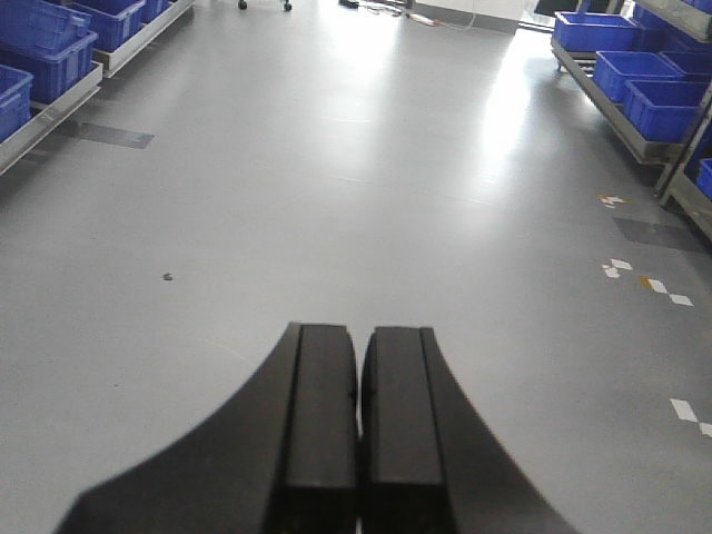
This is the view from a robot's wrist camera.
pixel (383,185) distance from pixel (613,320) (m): 0.95
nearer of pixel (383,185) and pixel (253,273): pixel (253,273)
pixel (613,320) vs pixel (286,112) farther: pixel (286,112)
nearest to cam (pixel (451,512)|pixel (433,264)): pixel (451,512)
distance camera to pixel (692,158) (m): 2.42
